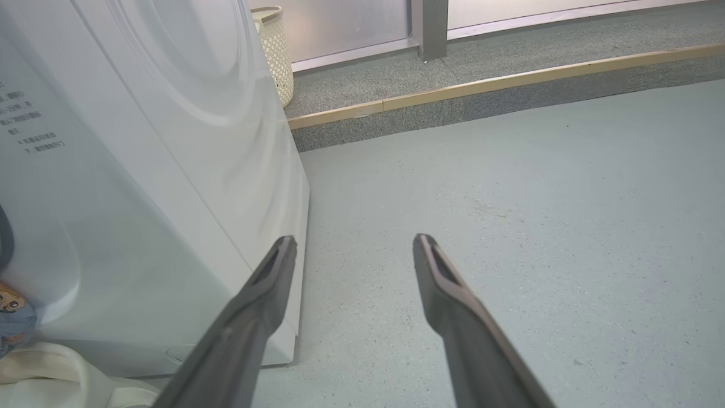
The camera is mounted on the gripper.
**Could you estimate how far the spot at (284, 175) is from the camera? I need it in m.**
0.579 m

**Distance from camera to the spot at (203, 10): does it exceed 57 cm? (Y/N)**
N

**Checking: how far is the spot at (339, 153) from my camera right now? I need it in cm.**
92.1 cm

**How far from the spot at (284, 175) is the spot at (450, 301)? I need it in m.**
0.532 m

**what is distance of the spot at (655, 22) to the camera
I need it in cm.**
99.4 cm

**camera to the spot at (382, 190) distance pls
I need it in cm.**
77.7 cm

